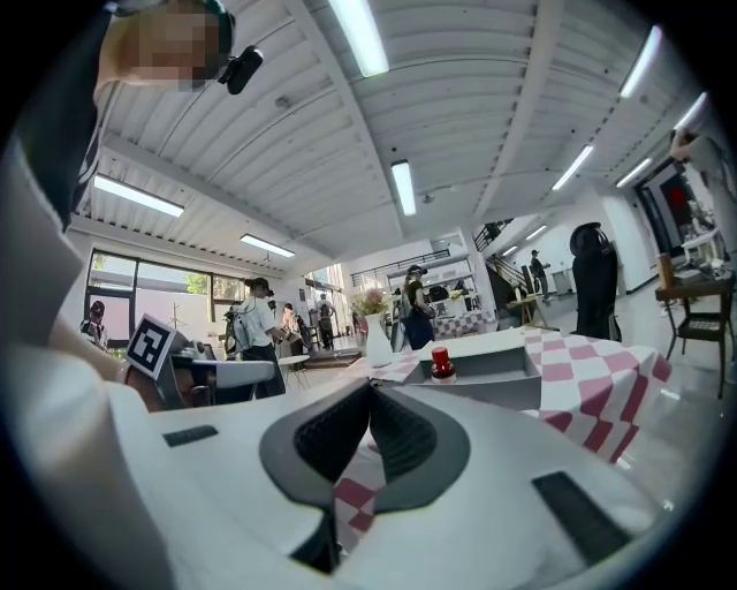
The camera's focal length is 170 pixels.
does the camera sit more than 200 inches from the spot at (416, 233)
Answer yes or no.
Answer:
No.
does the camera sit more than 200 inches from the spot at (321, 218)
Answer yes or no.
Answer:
No.
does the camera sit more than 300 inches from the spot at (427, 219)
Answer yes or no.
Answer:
No.
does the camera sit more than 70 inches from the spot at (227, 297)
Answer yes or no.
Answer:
Yes.
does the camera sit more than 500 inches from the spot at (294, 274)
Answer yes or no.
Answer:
No.
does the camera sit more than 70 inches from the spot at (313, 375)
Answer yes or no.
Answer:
Yes.
